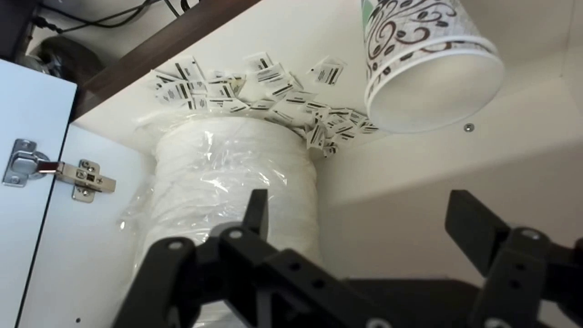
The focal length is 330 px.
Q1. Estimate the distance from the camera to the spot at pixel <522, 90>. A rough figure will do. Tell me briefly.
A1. About 0.44 meters from the camera.

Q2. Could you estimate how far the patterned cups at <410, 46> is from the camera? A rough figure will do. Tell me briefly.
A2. About 0.20 meters.

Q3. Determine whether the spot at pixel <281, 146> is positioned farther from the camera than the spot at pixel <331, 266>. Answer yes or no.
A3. no

